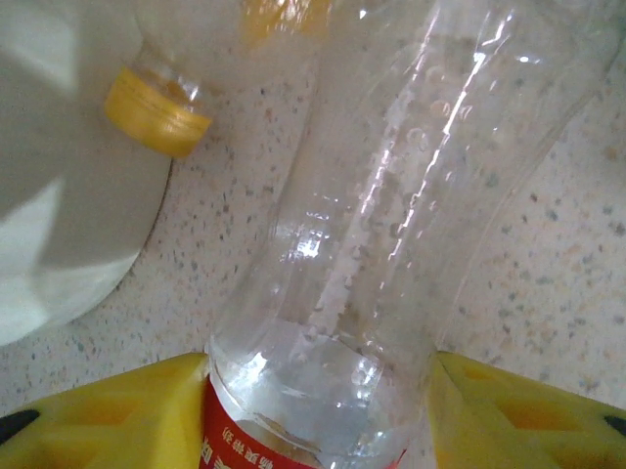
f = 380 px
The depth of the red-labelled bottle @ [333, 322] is 5.1 in.
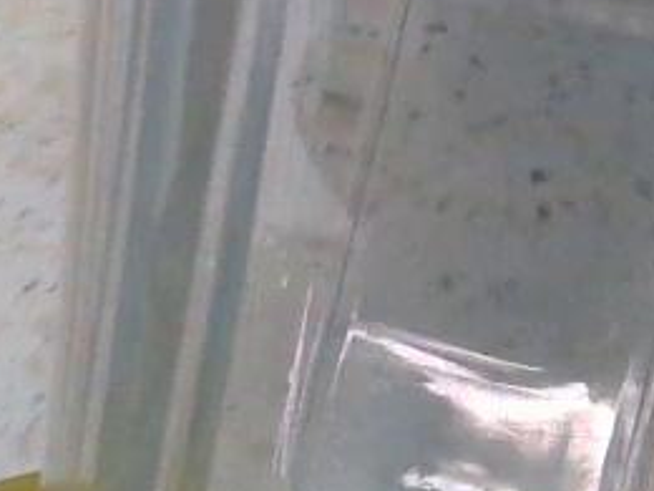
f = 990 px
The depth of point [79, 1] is 5.9 in.
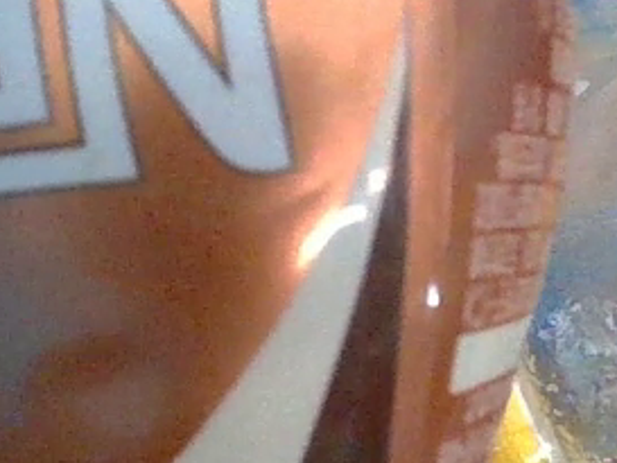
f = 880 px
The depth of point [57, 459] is 1.8 in.
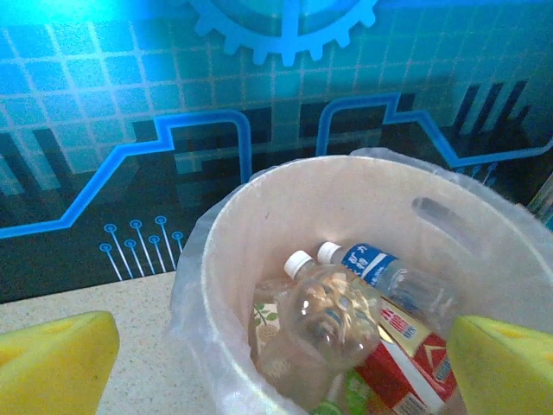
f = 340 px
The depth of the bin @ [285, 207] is 14.4 in.
